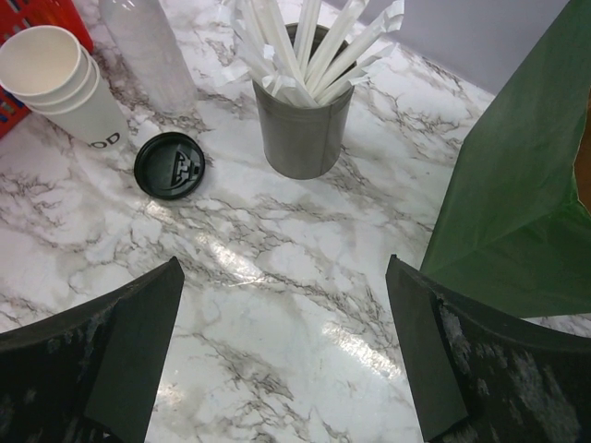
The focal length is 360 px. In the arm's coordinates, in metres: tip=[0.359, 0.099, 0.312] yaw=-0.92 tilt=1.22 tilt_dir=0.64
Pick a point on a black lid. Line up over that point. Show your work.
Black lid: pixel (169, 168)
Spot straight below the gripper: (290, 326)
Error right in the picture: about -0.160 m
Error up in the picture: about 0.203 m
Picture right, in the arm's axes = (cos(yaw), sin(yaw)) = (cos(-0.92), sin(-0.92)) = (0.606, -0.796)
Picture up, in the arm's axes = (-sin(yaw), cos(yaw)) = (0.796, 0.606)
Move = error right * picture right + error up * picture up = -0.160 * (0.606, -0.796) + 0.203 * (0.796, 0.606) = (0.065, 0.250) m
Target = tip + move = (0.359, 0.099) + (0.065, 0.250) = (0.424, 0.349) m
Length of the move = sqrt(0.065^2 + 0.250^2) = 0.258 m
Lined up before the move (within 0.02 m)? 0.258 >= 0.02, so no
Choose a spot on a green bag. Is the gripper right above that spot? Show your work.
Green bag: pixel (510, 246)
Spot straight below the gripper: (290, 326)
Error right in the picture: about 0.158 m
Error up in the picture: about 0.037 m
Picture right, in the arm's axes = (cos(yaw), sin(yaw)) = (cos(-0.92), sin(-0.92)) = (0.606, -0.796)
Picture up, in the arm's axes = (-sin(yaw), cos(yaw)) = (0.796, 0.606)
Move = error right * picture right + error up * picture up = 0.158 * (0.606, -0.796) + 0.037 * (0.796, 0.606) = (0.125, -0.103) m
Target = tip + move = (0.359, 0.099) + (0.125, -0.103) = (0.484, -0.004) m
Length of the move = sqrt(0.125^2 + (-0.103)^2) = 0.162 m
Lined up (within 0.02 m)? 0.162 >= 0.02, so no
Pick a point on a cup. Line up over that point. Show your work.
Cup: pixel (43, 64)
Spot straight below the gripper: (290, 326)
Error right in the picture: about -0.282 m
Error up in the picture: about 0.286 m
Picture right, in the arm's axes = (cos(yaw), sin(yaw)) = (cos(-0.92), sin(-0.92)) = (0.606, -0.796)
Picture up, in the arm's axes = (-sin(yaw), cos(yaw)) = (0.796, 0.606)
Move = error right * picture right + error up * picture up = -0.282 * (0.606, -0.796) + 0.286 * (0.796, 0.606) = (0.057, 0.398) m
Target = tip + move = (0.359, 0.099) + (0.057, 0.398) = (0.416, 0.497) m
Length of the move = sqrt(0.057^2 + 0.398^2) = 0.402 m
Lined up before the move (within 0.02 m)? 0.402 >= 0.02, so no
